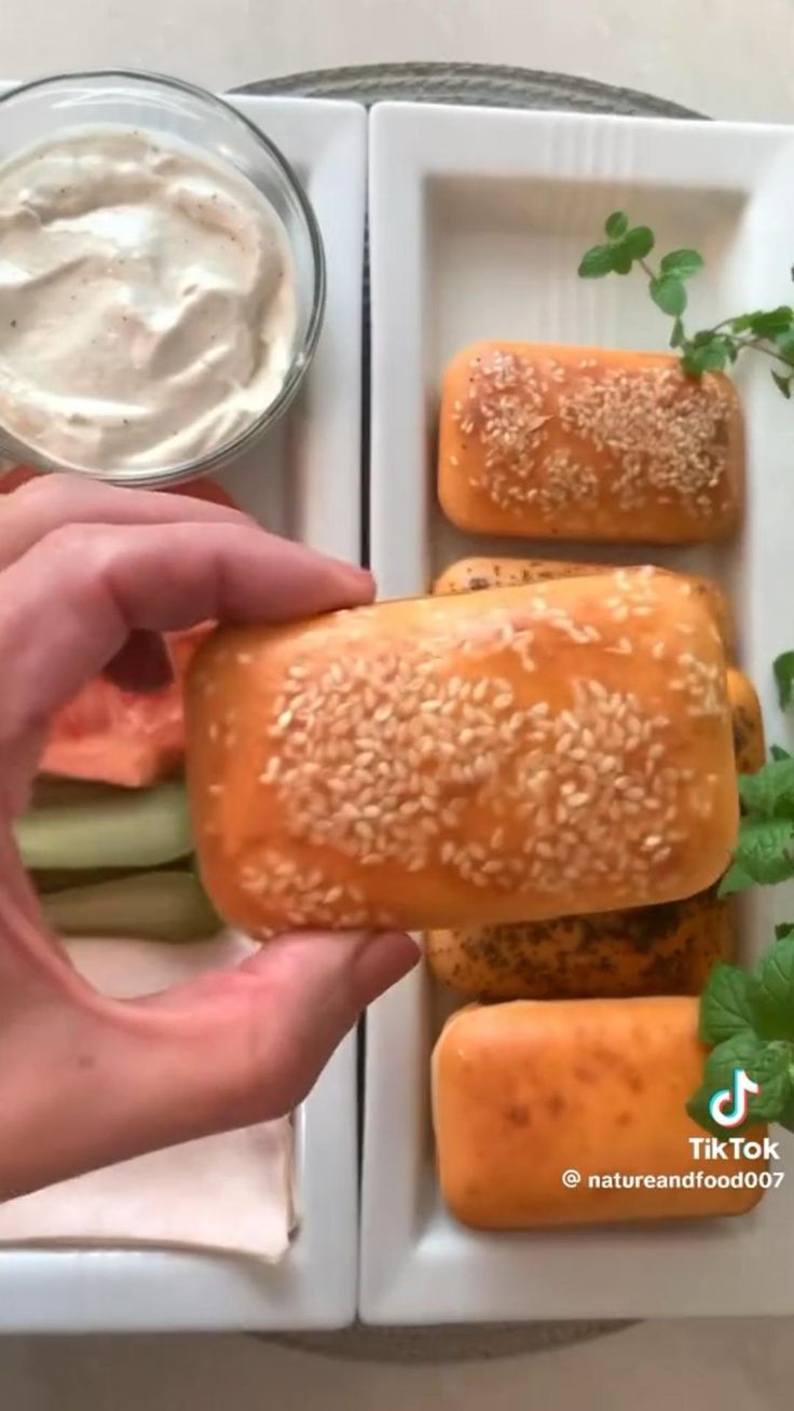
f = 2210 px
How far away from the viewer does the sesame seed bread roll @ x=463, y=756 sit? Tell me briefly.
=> 40.0 cm, roughly.
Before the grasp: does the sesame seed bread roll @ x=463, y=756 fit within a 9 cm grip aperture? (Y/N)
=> Y
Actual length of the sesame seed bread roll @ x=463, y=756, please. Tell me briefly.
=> 9.9 cm end to end.
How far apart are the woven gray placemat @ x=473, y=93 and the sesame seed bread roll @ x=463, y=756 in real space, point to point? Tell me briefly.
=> ~22.7 cm
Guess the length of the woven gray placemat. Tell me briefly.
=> around 32.5 cm
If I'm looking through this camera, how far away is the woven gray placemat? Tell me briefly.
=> Maybe 55.8 cm.
